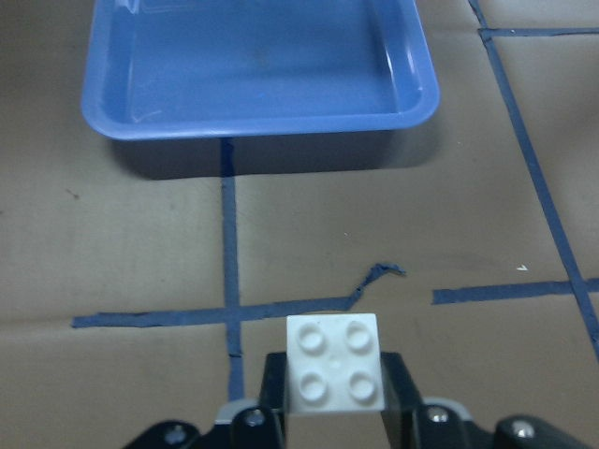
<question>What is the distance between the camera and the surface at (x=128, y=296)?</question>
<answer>~28.5 centimeters</answer>
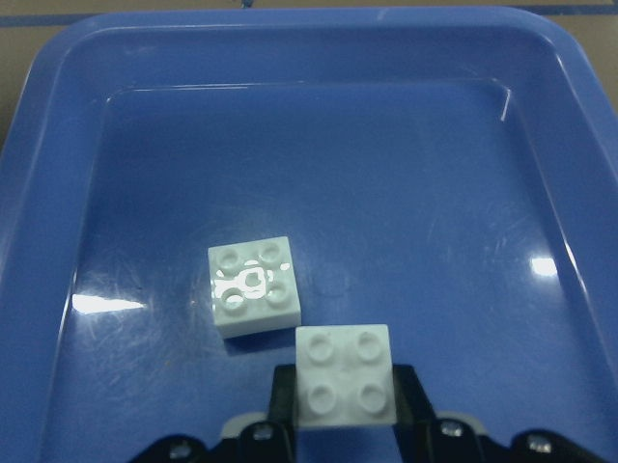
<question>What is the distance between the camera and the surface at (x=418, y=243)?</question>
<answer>~20.0 centimeters</answer>
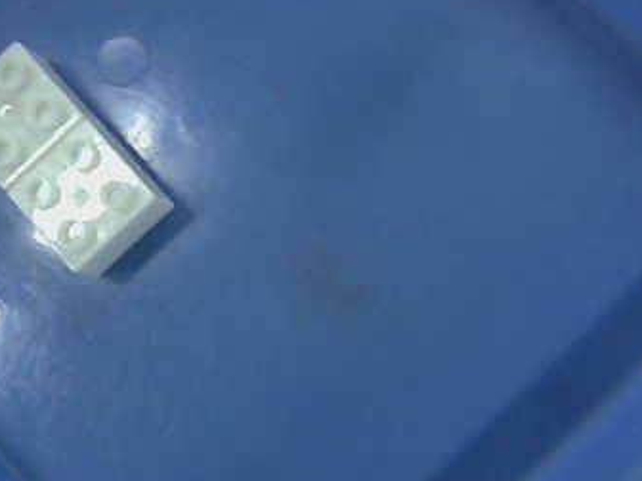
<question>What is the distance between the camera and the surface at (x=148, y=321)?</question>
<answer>~26.4 centimeters</answer>
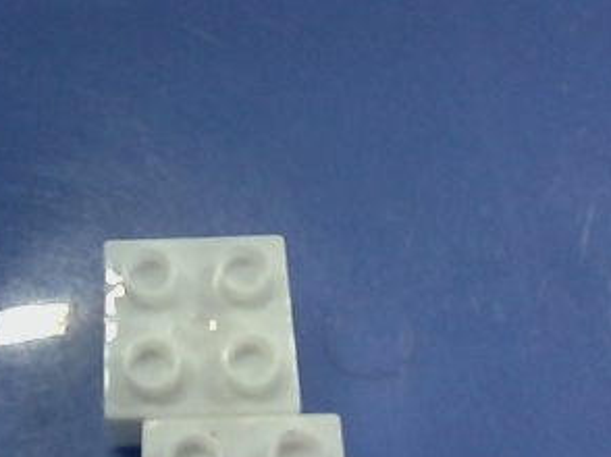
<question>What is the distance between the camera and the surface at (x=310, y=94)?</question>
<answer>~20.7 centimeters</answer>
